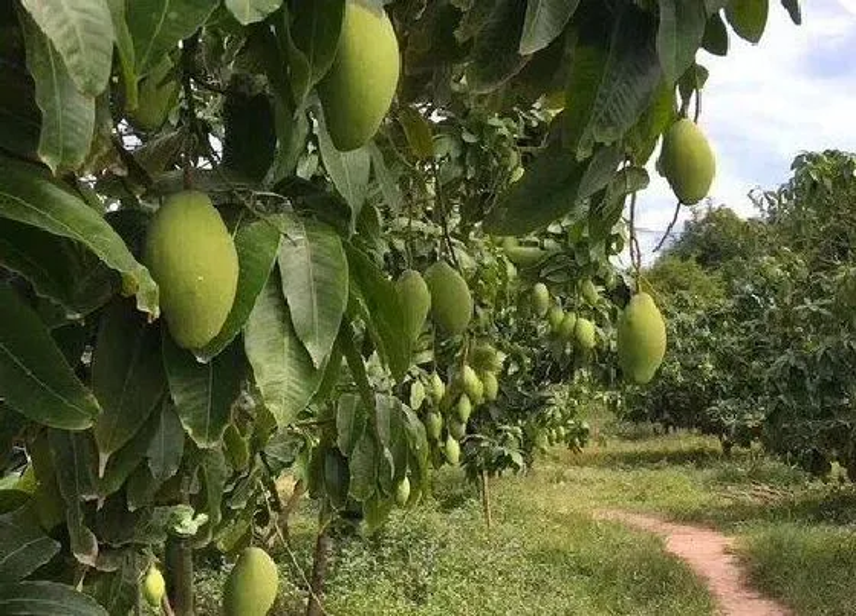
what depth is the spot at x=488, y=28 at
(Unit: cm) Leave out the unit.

196.0

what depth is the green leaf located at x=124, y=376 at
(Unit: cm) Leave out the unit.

180.0

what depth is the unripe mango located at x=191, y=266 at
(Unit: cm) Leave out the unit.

169.7

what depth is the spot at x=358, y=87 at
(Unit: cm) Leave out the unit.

174.9

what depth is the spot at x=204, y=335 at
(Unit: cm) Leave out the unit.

170.3

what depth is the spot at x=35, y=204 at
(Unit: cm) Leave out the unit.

159.4

